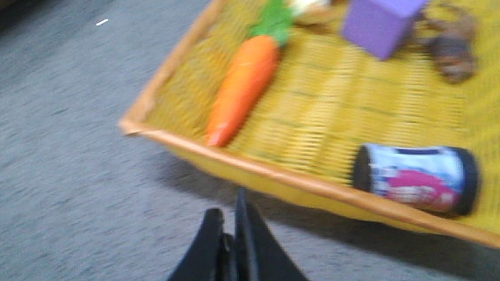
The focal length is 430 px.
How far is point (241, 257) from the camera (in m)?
0.09
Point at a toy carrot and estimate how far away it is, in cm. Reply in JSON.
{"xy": [254, 66], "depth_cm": 39.4}
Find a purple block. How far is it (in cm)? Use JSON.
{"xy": [387, 4], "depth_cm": 42.3}
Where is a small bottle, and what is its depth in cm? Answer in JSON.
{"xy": [435, 179], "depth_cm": 29.6}
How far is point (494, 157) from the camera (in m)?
0.34
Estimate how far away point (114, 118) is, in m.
0.40
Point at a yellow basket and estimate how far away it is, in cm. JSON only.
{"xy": [334, 100], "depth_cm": 41.3}
